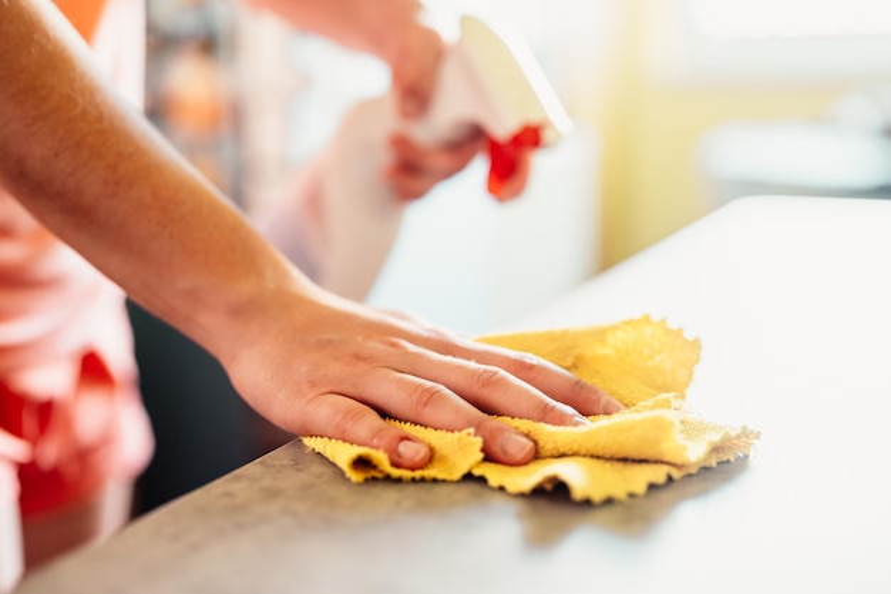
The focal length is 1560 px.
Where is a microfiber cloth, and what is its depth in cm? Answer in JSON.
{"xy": [598, 445], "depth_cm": 63.2}
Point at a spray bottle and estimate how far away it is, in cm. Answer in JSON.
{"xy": [451, 113], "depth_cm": 99.6}
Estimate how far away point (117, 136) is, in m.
0.714
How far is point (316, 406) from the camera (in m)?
0.681
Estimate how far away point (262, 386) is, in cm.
70.3
